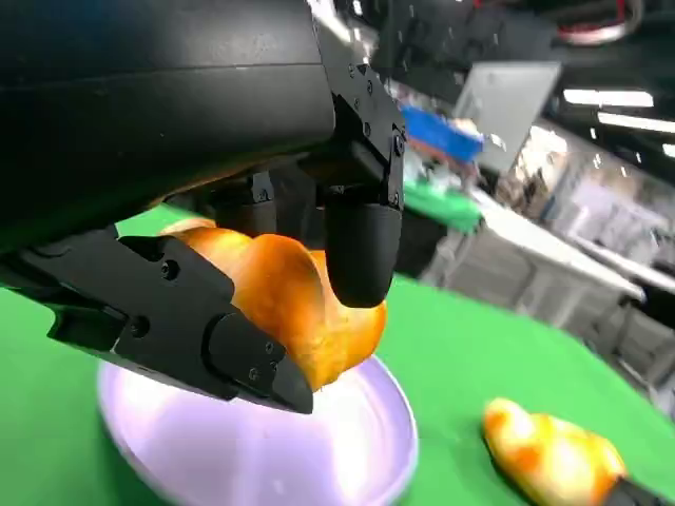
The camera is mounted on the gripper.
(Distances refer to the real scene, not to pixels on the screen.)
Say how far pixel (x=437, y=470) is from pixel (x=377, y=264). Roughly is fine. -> Around 217 mm.
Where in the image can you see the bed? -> Not in frame.
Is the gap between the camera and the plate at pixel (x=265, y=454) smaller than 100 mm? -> No.
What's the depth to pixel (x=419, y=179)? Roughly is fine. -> Around 1099 mm.
